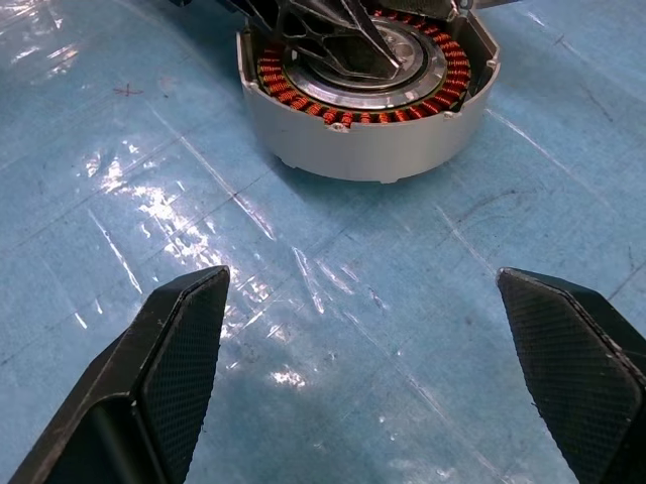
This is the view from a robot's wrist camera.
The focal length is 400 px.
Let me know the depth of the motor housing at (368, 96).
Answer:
It's roughly 13.6 cm from the lens.
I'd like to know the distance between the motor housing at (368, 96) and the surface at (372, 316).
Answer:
roughly 7.6 cm
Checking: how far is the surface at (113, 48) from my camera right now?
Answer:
Maybe 19.4 cm.
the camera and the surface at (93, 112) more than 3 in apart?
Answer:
yep
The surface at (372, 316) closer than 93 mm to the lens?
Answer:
nope
